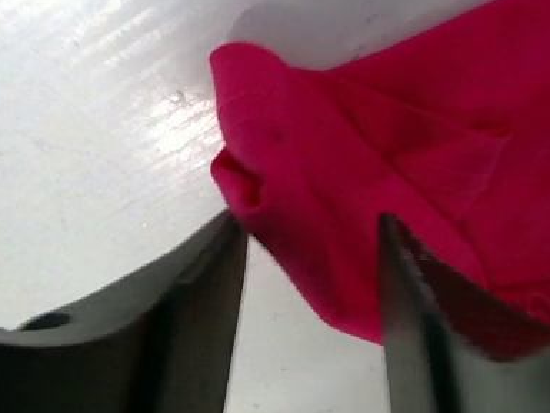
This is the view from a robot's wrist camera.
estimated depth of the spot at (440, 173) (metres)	0.164
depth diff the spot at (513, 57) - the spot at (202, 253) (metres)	0.031
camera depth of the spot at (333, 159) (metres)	0.156
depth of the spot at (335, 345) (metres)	0.232
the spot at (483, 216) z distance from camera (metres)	0.177
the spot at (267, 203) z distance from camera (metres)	0.147
